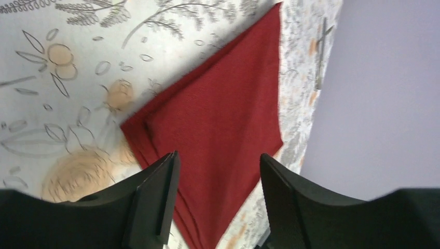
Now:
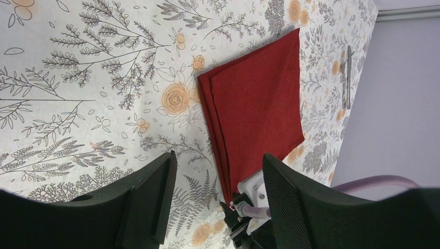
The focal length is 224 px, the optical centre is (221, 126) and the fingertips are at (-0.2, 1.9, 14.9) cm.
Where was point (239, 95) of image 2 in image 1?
[203, 123]
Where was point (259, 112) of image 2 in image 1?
[233, 135]
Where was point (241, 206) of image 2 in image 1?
out of view
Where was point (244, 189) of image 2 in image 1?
out of view
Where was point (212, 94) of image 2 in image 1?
[154, 145]
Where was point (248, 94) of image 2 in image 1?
[216, 117]
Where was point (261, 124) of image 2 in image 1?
[236, 151]
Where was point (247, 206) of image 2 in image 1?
out of view
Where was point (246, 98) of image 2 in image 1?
[213, 125]
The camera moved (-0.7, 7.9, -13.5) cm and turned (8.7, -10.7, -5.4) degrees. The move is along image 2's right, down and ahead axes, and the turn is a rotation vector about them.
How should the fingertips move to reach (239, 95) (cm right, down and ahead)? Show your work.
In image 1: (203, 123)
Lens distortion: small
Corrected for the turn = (203, 123) rotated by (-8.7, 10.7, 5.4) degrees = (244, 158)
Parallax in y = 158 - 95 = 63 px
Pixels from centre = 158 - 126 = 32 px
Depth = (focal length * move down - pixels from centre * move ahead) / parallax = (224 * 7.9 - 32 * (-13.5)) / 63 = (1769.6 - (-432)) / 63 = 2201.6 / 63 = 34.9 cm
Right of the camera: about 2.9 cm
Down from the camera: about -5.0 cm
From the fingertips = (right, down, depth) - fingertips = (2.9, -5.0, 34.9) - (-0.2, 1.9, 14.9) = (3.1, -6.9, 20.0) cm
Between the fingers? no
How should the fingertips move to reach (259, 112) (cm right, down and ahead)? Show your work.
In image 1: (233, 135)
Lens distortion: small
Corrected for the turn = (233, 135) rotated by (-8.7, 10.7, 5.4) degrees = (274, 174)
Parallax in y = 174 - 112 = 62 px
Pixels from centre = 174 - 126 = 48 px
Depth = (focal length * move down - pixels from centre * move ahead) / parallax = (224 * 7.9 - 48 * (-13.5)) / 62 = (1769.6 - (-648)) / 62 = 2417.6 / 62 = 39.0 cm
Right of the camera: about 6.6 cm
Down from the camera: about -2.6 cm
From the fingertips = (right, down, depth) - fingertips = (6.6, -2.6, 39.0) - (-0.2, 1.9, 14.9) = (6.8, -4.5, 24.1) cm
Between the fingers? no
